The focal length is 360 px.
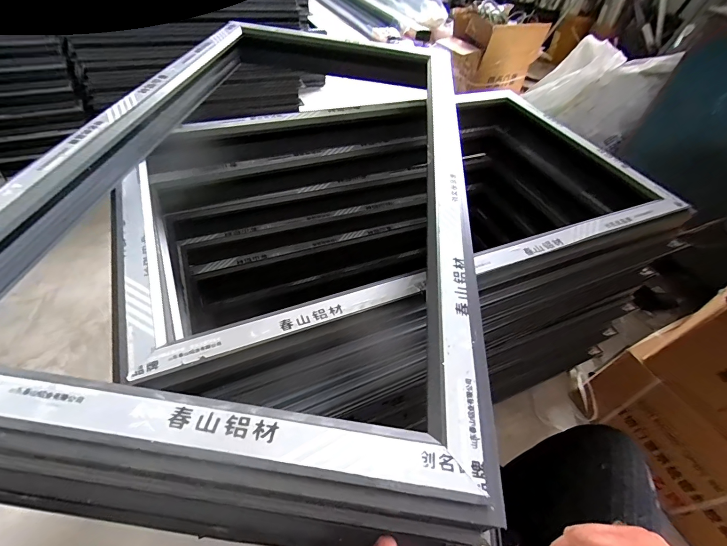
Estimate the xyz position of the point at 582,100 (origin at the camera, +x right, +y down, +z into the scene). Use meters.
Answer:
(0.877, -0.687, 1.436)

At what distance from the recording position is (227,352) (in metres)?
0.359

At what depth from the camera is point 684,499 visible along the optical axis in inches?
31.36

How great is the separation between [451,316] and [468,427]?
0.304 feet

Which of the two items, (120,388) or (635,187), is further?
(635,187)

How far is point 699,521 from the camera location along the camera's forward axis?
2.541ft

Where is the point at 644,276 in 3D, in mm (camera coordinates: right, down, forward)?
(555, 7, 710)

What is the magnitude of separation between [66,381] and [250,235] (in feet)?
1.938

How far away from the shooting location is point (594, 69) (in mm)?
1385

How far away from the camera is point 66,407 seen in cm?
23.5

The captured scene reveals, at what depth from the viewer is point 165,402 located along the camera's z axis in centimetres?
24.3

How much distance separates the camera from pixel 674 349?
2.457 feet

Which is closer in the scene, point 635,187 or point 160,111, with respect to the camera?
point 160,111

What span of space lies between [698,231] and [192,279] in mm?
1492

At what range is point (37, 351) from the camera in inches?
39.33

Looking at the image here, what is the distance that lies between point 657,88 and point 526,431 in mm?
1072

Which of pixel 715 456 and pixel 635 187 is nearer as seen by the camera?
pixel 635 187

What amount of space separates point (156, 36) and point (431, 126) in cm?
147.2

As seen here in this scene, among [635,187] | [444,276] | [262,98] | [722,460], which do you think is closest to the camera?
[444,276]

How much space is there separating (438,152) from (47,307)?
124.6 centimetres

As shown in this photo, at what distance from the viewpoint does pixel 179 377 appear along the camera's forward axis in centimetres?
34.8

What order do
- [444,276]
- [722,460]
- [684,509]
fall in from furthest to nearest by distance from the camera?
[684,509] → [722,460] → [444,276]

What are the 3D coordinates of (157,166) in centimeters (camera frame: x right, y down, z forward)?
(-36.5, -18.8, 63.6)
